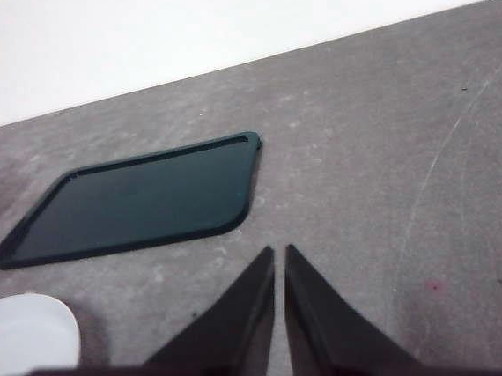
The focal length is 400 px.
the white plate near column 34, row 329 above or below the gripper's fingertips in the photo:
Below
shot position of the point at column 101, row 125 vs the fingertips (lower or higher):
Higher
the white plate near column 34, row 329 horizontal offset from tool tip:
Left 182 mm
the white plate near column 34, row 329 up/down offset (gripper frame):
Down 152 mm
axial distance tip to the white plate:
129 mm
